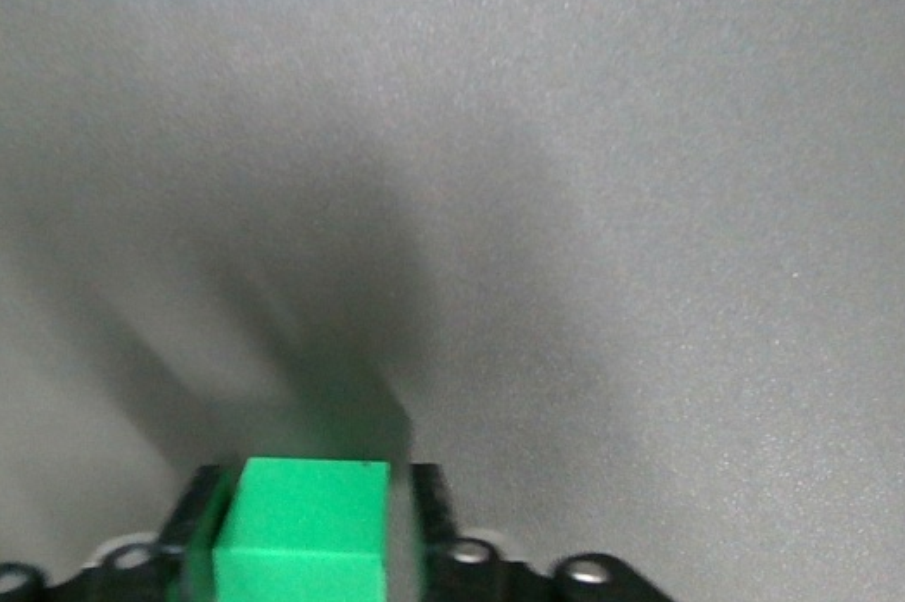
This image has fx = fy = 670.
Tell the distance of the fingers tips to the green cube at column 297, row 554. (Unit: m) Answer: About 0.04 m.
